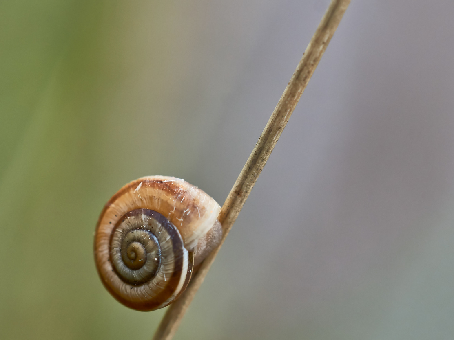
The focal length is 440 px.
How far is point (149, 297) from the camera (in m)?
0.04
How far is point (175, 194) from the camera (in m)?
0.04
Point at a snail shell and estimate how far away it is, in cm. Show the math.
Position in the image: (154, 240)
Opposite edges: (116, 298), (191, 185)
Size in the image = √((191 - 116)² + (298 - 185)²) = 136 px
Actual size ≈ 1.2 cm
Distance from the camera = focal length · actual size / size in the image = 440 · 1.2 / 136 = 3.9 cm
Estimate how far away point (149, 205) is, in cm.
4.1
